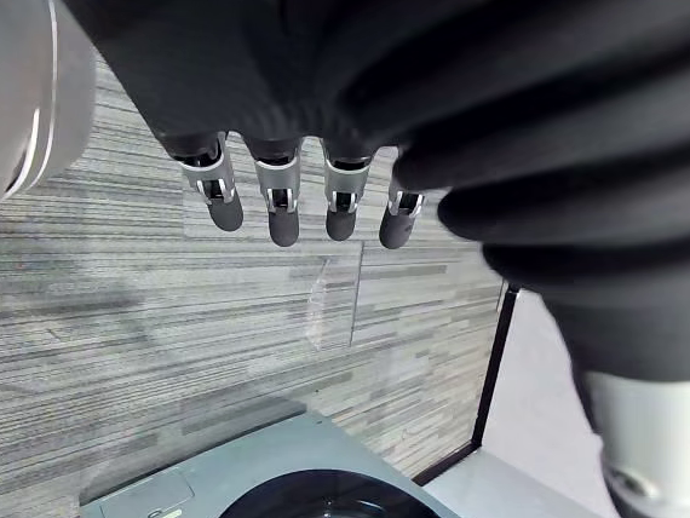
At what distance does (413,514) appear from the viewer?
2.023ft

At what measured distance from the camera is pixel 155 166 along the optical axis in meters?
0.620

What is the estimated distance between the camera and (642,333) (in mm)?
71

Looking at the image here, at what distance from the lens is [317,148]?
0.804 meters

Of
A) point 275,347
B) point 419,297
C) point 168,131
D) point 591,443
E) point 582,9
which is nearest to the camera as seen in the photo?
point 582,9

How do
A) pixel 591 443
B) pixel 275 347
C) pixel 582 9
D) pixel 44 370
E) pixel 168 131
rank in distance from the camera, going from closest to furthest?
1. pixel 582 9
2. pixel 168 131
3. pixel 44 370
4. pixel 275 347
5. pixel 591 443

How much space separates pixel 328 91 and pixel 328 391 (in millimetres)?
1013

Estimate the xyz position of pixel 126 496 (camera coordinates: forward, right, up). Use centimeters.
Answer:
(62.0, -37.7, -41.0)

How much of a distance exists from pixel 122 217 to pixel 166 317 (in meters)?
0.195

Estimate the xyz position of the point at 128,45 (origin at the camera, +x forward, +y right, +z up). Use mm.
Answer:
(72, -41, 40)

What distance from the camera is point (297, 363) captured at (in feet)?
2.979

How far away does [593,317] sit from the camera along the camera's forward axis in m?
0.073

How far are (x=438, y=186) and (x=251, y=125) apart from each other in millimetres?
48

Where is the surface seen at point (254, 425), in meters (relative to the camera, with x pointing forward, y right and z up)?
(0.866, -0.217, -0.400)

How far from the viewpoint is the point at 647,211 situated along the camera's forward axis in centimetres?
5.4

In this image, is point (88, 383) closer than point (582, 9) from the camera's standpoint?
No

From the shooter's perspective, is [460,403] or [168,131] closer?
[168,131]

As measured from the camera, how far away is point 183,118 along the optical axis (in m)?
0.091

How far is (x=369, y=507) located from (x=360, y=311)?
19.10 inches

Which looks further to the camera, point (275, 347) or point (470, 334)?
point (470, 334)

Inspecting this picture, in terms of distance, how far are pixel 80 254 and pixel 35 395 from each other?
0.235 m

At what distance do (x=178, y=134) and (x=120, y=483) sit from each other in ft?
2.779

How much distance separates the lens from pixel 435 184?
0.076 metres
